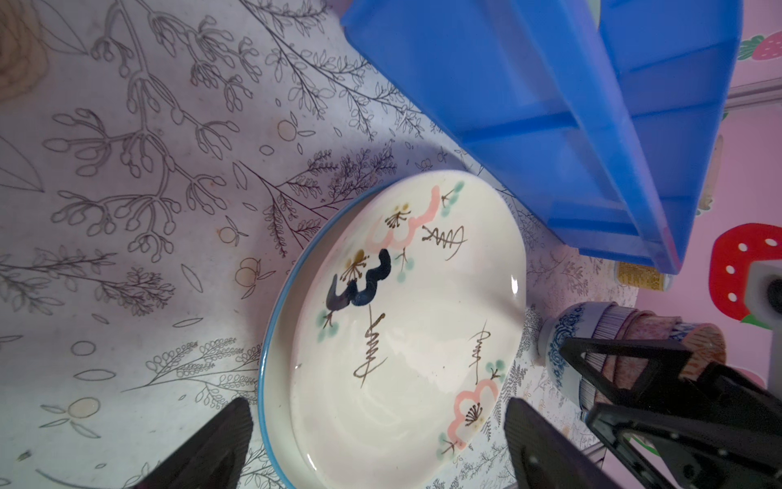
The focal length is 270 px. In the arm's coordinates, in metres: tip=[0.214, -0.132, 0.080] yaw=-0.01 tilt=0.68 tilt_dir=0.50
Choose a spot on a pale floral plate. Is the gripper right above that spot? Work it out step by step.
Pale floral plate: at (411, 323)
Where the gripper would land: (318, 354)
Error right in the picture ≈ 0.068 m
Error up in the picture ≈ -0.003 m
Picture right, in the arm's axes = (cos(yaw), sin(yaw)) = (cos(-0.01), sin(-0.01)) = (1.000, -0.010)
Picture up, in the arm's axes = (-sin(yaw), cos(yaw)) = (0.010, 1.000)
Move = error right × picture right + error up × picture up = 0.068 × (1.000, -0.010) + (-0.003) × (0.010, 1.000) = (0.068, -0.004) m
Target = tip + move = (0.214, -0.132) + (0.068, -0.004) = (0.282, -0.136) m
Length of the move = √(0.068² + (-0.004)²) = 0.068 m
Lined up (within 0.02 m)? 0.068 ≥ 0.02, so no
